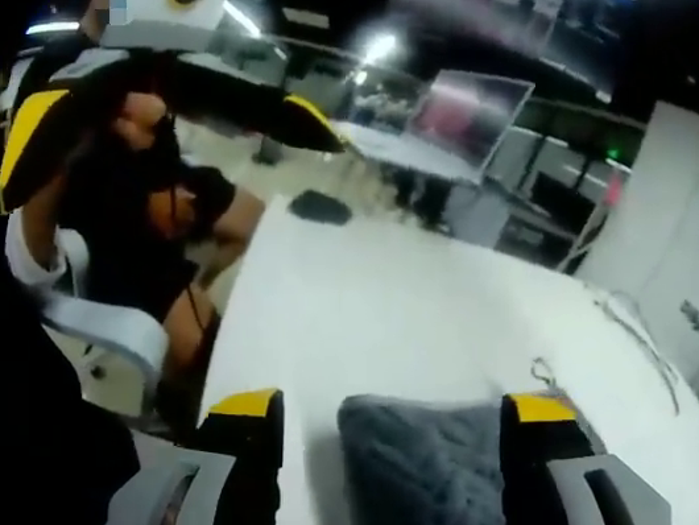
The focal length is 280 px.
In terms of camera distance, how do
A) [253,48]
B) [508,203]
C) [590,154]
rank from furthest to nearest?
1. [253,48]
2. [590,154]
3. [508,203]

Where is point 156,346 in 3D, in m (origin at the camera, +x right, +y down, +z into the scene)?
(-0.229, 0.094, 0.260)

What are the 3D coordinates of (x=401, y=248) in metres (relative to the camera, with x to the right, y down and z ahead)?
(0.083, -0.022, 0.442)

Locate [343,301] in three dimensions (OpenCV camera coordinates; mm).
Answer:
(-6, 40, 286)

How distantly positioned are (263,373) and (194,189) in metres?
0.603

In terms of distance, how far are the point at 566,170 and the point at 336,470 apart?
4164mm

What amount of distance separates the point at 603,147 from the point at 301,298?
13.043ft

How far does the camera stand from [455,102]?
22.16 inches

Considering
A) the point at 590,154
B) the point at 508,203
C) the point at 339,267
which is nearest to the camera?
the point at 339,267

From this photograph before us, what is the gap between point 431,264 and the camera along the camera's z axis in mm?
428

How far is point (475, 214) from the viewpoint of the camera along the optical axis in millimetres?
2166

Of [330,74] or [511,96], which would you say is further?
[330,74]

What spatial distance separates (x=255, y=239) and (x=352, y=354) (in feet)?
0.629

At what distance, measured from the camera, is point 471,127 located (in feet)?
1.665

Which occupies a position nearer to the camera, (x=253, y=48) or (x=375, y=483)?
(x=375, y=483)

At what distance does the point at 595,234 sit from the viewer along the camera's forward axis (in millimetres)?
1843

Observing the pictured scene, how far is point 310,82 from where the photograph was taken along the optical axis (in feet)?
12.283

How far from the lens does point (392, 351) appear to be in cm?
24.4

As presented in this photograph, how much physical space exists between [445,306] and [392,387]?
158 millimetres

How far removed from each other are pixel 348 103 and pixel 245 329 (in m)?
4.515

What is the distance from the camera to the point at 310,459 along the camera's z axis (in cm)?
14.1

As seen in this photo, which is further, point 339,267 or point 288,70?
point 288,70

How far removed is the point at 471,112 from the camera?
1.681 feet
